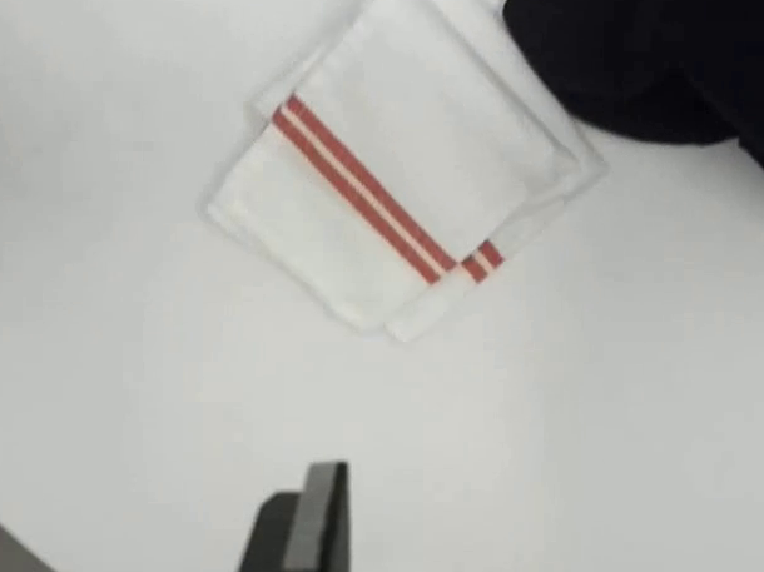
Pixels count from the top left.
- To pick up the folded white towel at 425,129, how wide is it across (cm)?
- 18.6 cm
